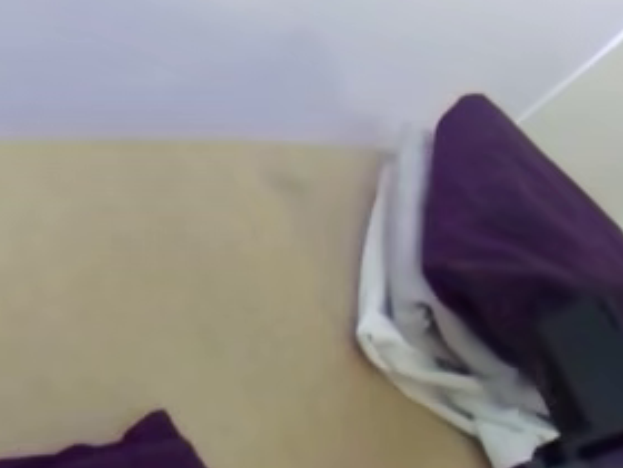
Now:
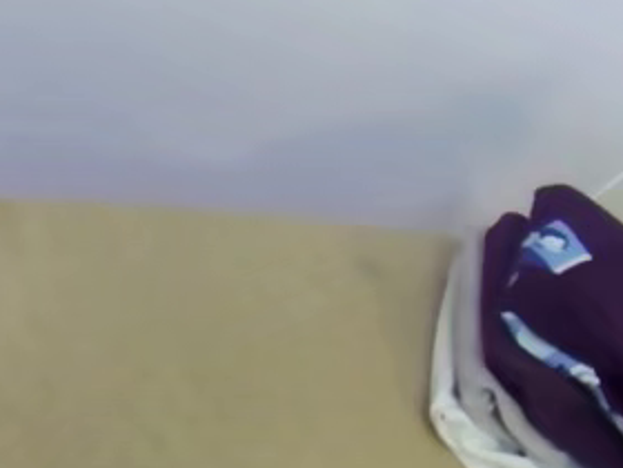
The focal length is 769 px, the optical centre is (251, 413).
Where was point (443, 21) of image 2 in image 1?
out of view
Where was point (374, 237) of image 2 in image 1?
[292, 154]
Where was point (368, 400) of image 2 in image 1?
[288, 325]
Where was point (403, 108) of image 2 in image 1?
[320, 20]
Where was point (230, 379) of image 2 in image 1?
[131, 314]
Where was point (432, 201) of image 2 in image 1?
[350, 115]
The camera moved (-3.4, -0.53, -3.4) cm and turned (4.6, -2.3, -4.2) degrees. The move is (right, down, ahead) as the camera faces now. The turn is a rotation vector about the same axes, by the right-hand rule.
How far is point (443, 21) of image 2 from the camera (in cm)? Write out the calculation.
In image 1: out of view, so can't triangulate
Estimated depth ≈ 57.8 cm
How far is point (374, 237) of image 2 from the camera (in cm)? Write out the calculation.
In image 1: (292, 154)
Lens distortion: too large to triangulate
Estimated depth ≈ 62.3 cm
